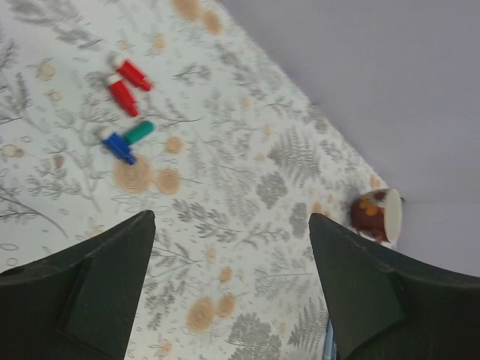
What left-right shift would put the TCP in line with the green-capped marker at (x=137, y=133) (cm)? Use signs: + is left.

9.0

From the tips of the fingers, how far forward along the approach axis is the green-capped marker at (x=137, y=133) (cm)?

12.9

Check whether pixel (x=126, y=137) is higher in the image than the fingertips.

yes

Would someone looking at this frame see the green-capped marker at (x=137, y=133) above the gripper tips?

yes

